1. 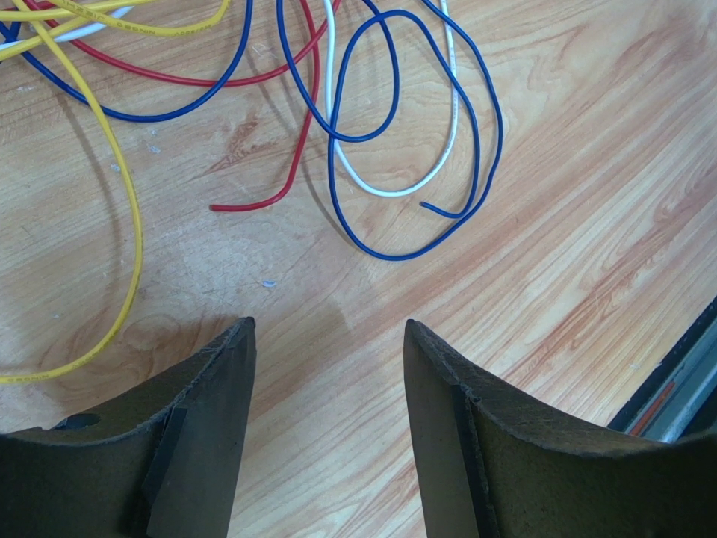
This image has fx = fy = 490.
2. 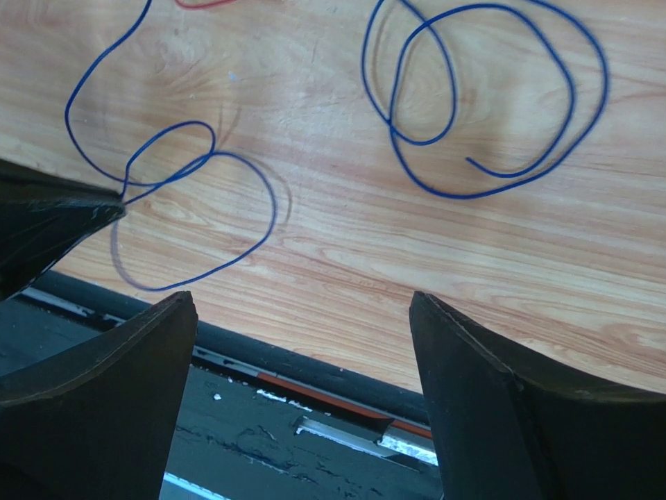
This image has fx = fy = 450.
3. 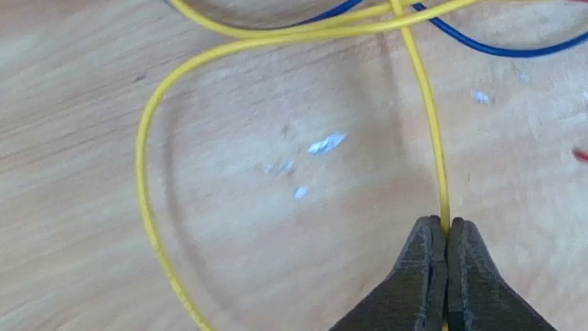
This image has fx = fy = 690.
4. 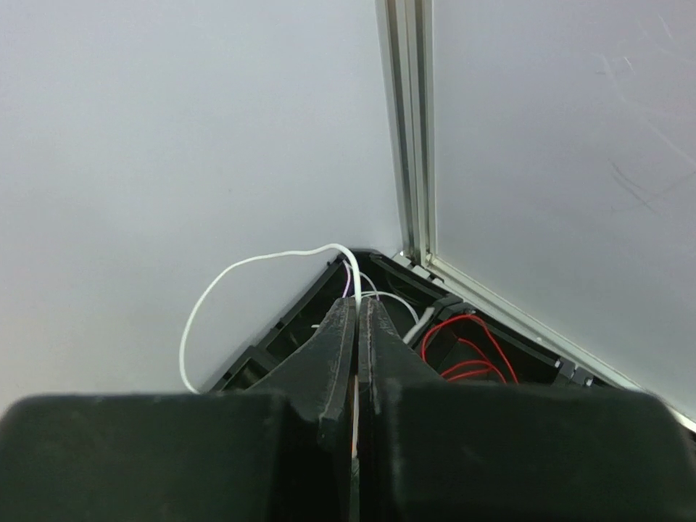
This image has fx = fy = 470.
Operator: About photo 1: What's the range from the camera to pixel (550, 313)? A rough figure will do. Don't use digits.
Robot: twenty-three centimetres
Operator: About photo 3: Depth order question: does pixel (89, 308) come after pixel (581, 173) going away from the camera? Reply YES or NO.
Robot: YES
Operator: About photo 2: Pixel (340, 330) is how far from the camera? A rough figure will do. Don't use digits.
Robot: twenty-eight centimetres
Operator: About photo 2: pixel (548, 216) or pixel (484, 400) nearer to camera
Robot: pixel (484, 400)
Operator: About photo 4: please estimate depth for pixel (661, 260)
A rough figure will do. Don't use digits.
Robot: thirty-five centimetres
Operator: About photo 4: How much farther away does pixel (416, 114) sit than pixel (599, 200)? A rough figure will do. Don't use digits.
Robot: six centimetres
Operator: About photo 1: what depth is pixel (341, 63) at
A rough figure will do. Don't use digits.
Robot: fifteen centimetres
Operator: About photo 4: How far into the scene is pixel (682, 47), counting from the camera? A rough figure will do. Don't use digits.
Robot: twenty-five centimetres
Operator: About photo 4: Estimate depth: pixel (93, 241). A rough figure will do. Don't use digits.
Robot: twenty-eight centimetres
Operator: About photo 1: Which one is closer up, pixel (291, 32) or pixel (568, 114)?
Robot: pixel (291, 32)
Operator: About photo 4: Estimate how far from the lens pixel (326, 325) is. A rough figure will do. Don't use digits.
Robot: twelve centimetres
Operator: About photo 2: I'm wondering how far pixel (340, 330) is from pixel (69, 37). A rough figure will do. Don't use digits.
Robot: twenty-four centimetres
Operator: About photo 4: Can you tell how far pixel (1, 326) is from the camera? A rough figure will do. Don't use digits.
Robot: twenty-seven centimetres
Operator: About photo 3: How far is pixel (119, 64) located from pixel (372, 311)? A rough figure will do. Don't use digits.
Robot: ten centimetres
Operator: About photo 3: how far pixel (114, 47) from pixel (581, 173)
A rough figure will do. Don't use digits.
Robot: eleven centimetres
